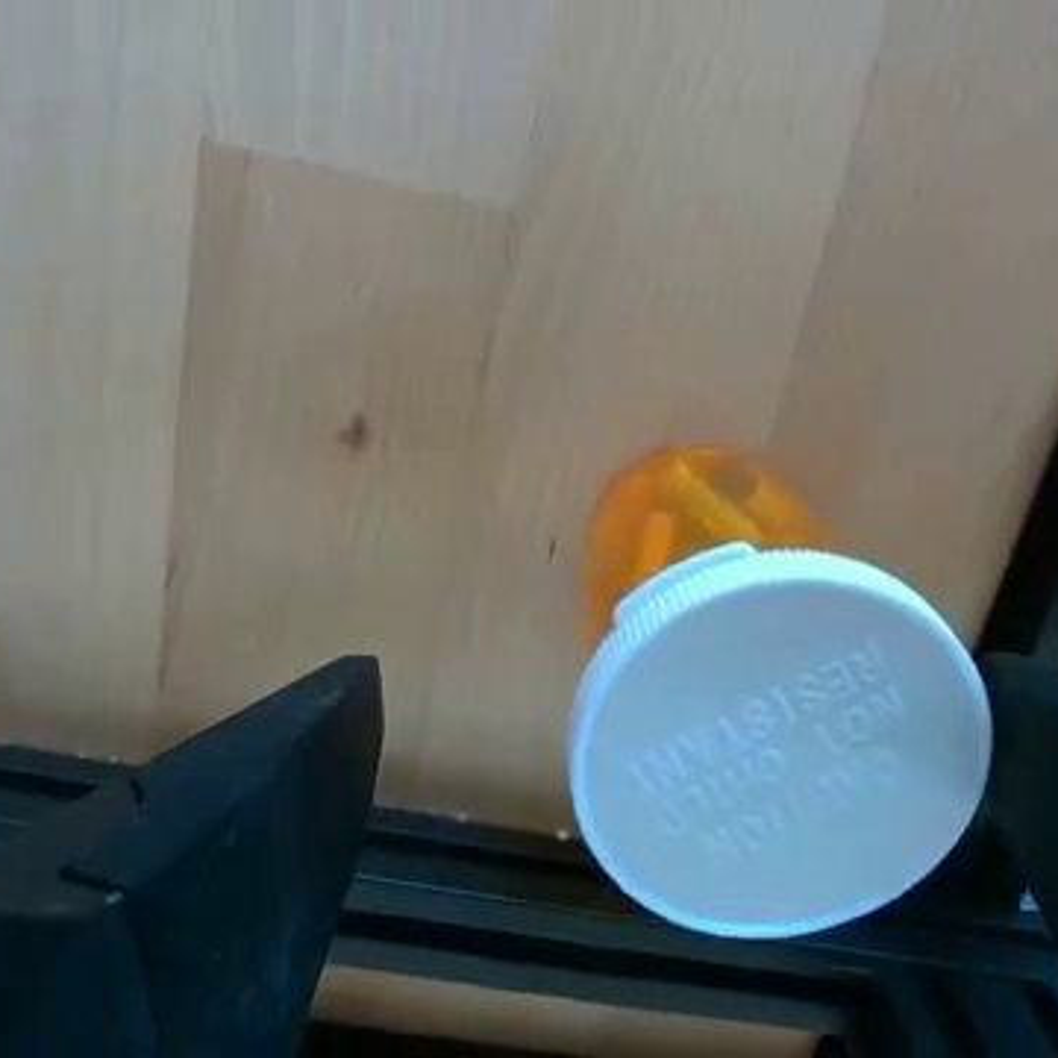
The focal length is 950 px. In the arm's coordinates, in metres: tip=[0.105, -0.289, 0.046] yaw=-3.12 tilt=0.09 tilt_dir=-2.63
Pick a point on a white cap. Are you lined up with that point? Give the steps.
White cap: pixel (780, 736)
Where the gripper would land: (670, 702)
Offset right in the image ~ 0.009 m
Offset up in the image ~ 0.002 m
Image right, in the arm's axes = (cos(yaw), sin(yaw)) = (cos(-3.12), sin(-3.12)) = (-1.000, -0.022)
Image up, in the arm's axes = (-sin(yaw), cos(yaw)) = (0.022, -1.000)
Move = offset right * image right + offset up * image up = 0.009 * (-1.000, -0.022) + 0.002 * (0.022, -1.000) = (-0.009, -0.002) m
Target = tip + move = (0.105, -0.289) + (-0.009, -0.002) = (0.096, -0.291) m
Distance to move = sqrt((-0.009)**2 + (-0.002)**2) = 0.009 m
Lined up (within 0.02 m)? 0.009 < 0.02, so yes
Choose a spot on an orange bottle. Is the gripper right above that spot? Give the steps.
Orange bottle: pixel (695, 498)
Where the gripper would land: (670, 702)
Offset right in the image ~ 0.012 m
Offset up in the image ~ 0.011 m
Image right, in the arm's axes = (cos(yaw), sin(yaw)) = (cos(-3.12), sin(-3.12)) = (-1.000, -0.022)
Image up, in the arm's axes = (-sin(yaw), cos(yaw)) = (0.022, -1.000)
Move = offset right * image right + offset up * image up = 0.012 * (-1.000, -0.022) + 0.011 * (0.022, -1.000) = (-0.012, -0.011) m
Target = tip + move = (0.105, -0.289) + (-0.012, -0.011) = (0.093, -0.300) m
Distance to move = sqrt((-0.012)**2 + (-0.011)**2) = 0.016 m
Lined up (within 0.02 m)? 0.016 < 0.02, so yes
